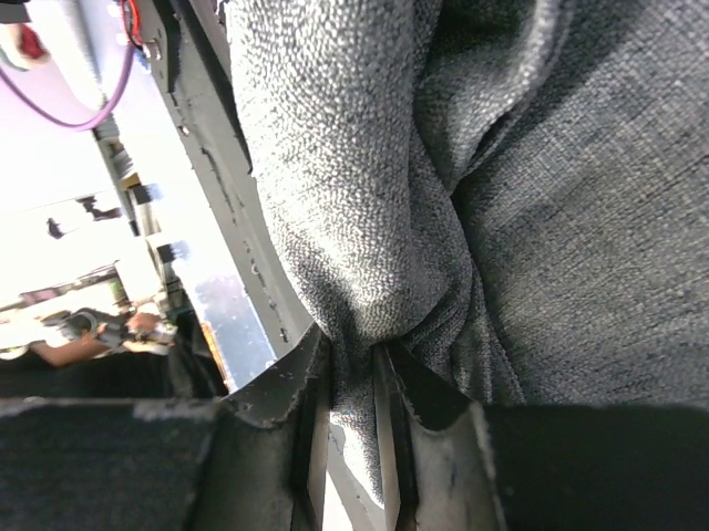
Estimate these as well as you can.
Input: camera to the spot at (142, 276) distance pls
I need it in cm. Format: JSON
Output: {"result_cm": 90.0}
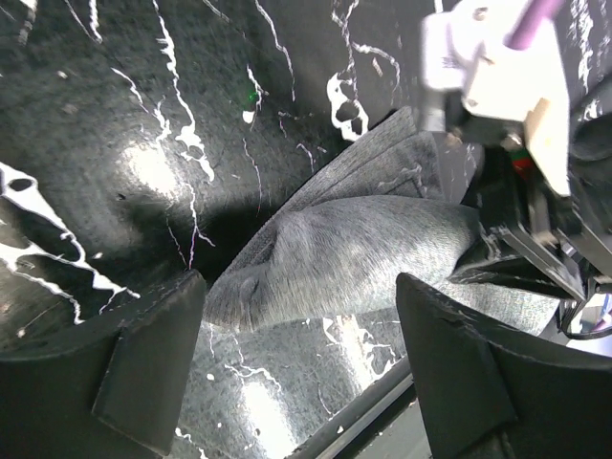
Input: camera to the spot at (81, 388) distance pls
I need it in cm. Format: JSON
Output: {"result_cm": 6.5}
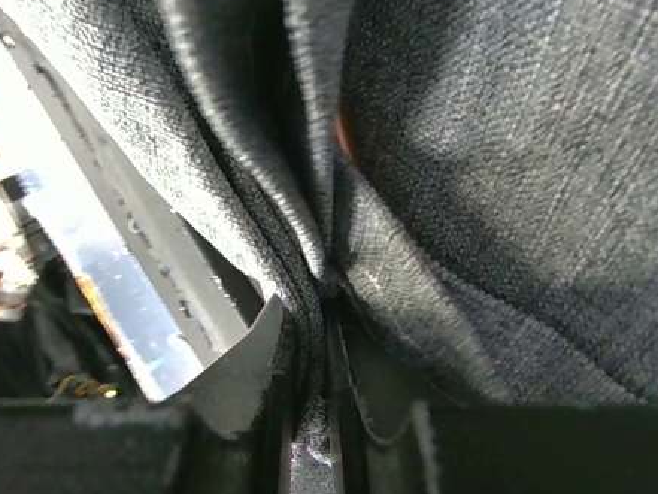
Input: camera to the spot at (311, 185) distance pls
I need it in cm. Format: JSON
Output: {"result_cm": 9.5}
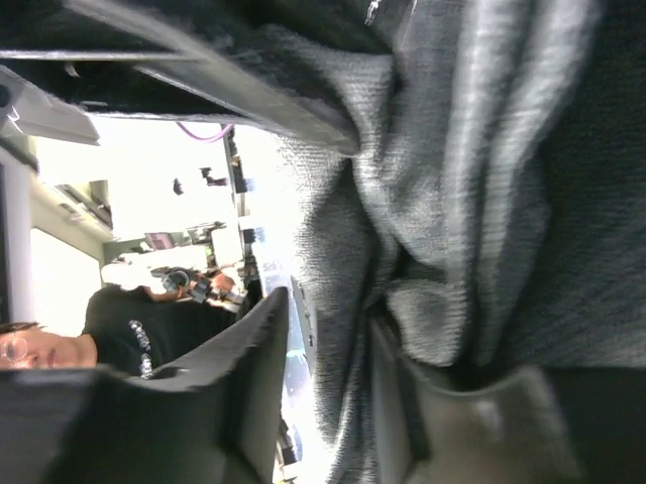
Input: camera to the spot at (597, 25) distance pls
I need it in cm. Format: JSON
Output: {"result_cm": 6.2}
